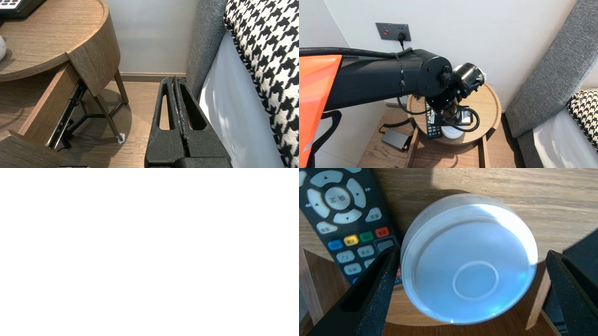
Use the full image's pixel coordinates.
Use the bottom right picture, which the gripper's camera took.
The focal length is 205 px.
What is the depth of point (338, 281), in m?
0.257
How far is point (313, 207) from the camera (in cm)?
11.7
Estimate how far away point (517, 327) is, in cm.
29.6
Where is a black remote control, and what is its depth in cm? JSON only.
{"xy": [334, 204], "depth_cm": 11.8}
